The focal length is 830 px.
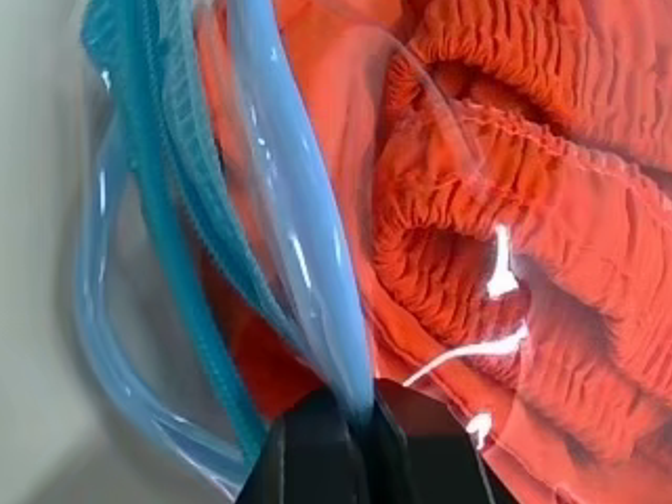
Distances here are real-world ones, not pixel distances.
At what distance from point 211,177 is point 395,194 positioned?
0.082ft

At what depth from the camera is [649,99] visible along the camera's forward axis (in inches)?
5.19

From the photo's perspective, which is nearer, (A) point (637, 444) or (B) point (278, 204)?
(B) point (278, 204)

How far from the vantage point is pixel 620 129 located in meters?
0.126

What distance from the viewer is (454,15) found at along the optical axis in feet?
0.402

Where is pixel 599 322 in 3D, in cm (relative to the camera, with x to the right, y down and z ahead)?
(3.8, 1.0, 12.1)

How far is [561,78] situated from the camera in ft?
0.411

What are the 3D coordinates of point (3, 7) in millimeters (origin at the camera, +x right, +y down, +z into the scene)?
(-53, -39, 132)

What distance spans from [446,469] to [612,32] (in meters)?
0.087

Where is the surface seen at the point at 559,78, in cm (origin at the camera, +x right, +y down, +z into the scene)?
(3.2, -2.5, 12.5)

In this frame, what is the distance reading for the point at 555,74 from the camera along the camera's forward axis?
0.125 m

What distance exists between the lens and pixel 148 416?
110 millimetres

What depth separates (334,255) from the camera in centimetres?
8.8

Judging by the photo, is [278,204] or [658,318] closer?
[278,204]

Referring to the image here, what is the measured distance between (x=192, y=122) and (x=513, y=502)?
0.195ft

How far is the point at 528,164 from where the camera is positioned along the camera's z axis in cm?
11.8

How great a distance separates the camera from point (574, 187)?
0.118m

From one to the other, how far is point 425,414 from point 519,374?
0.042 m
